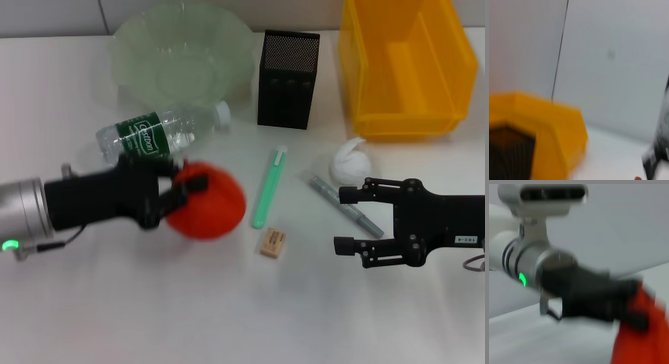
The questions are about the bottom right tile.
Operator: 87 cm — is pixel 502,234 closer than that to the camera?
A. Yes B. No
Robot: A
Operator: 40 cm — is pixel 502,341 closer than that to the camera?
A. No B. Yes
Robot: A
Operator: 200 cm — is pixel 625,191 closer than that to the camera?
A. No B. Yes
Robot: B
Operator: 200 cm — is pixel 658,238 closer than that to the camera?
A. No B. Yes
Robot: B
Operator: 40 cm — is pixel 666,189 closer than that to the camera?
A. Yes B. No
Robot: B
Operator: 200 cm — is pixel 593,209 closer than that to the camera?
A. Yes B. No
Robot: A
